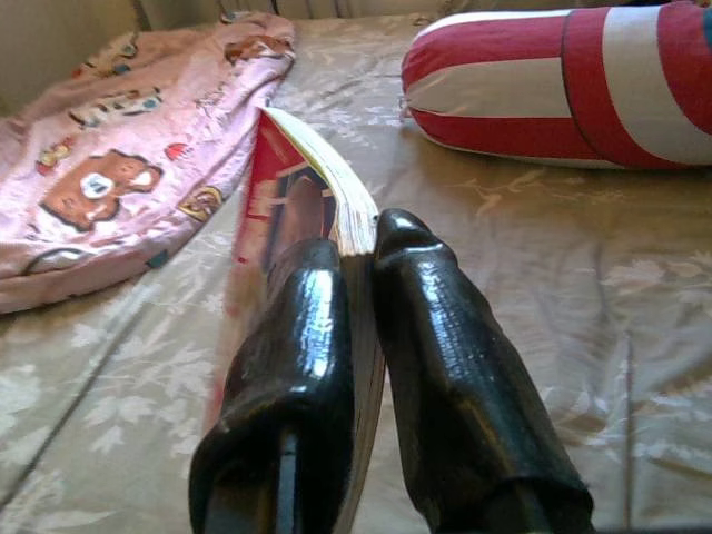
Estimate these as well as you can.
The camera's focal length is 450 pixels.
Operator: I want the one farther from the camera, the comic book located at (299, 184) or the spot at pixel (26, 258).
(a) the comic book located at (299, 184) (b) the spot at pixel (26, 258)
Robot: b
Operator: Check: the spot at pixel (71, 456) nearer than 300 millimeters to camera?
(a) Yes (b) No
Robot: b
Operator: which of the spot at pixel (140, 250) and the spot at pixel (606, 326) does the camera see from farther away
(a) the spot at pixel (140, 250) (b) the spot at pixel (606, 326)
Robot: a
Operator: Could you figure out which of the spot at pixel (504, 261) and the spot at pixel (140, 508) is farther away?
(a) the spot at pixel (140, 508) (b) the spot at pixel (504, 261)
Robot: b
Operator: What is the distance between the camera and the spot at pixel (613, 211)?
(a) 357 millimeters (b) 1625 millimeters (c) 981 millimeters (d) 592 millimeters
Robot: d
Operator: The spot at pixel (140, 508) from the comic book located at (299, 184), distance?
(a) 409 millimeters (b) 219 millimeters
Robot: a
